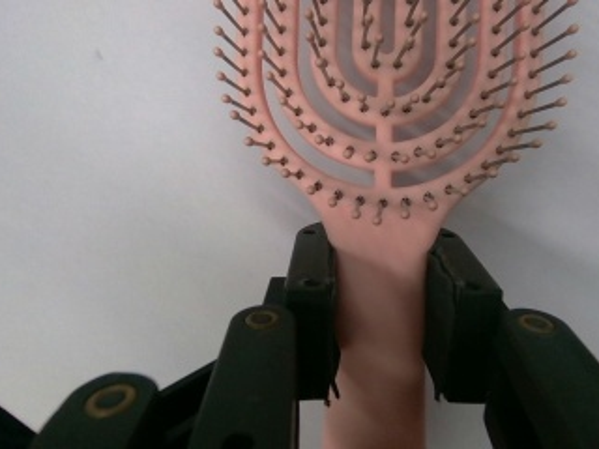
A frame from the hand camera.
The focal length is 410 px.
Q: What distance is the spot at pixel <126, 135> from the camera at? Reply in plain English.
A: The depth of the spot at pixel <126, 135> is 0.139 m.
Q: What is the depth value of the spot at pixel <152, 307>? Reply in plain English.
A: In camera coordinates, the spot at pixel <152, 307> has a depth of 0.140 m.
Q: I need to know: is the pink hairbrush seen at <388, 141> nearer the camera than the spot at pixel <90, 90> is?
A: yes
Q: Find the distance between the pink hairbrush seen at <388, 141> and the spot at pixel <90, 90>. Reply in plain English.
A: Measured point to point, the pink hairbrush seen at <388, 141> and the spot at pixel <90, 90> are 0.111 m apart.
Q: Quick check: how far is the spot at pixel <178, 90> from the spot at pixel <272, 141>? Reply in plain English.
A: The distance from the spot at pixel <178, 90> to the spot at pixel <272, 141> is 0.067 m.
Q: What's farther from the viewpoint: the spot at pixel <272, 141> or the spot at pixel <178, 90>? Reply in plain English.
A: Of the spot at pixel <272, 141> and the spot at pixel <178, 90>, the more distant from the viewpoint is the spot at pixel <178, 90>.
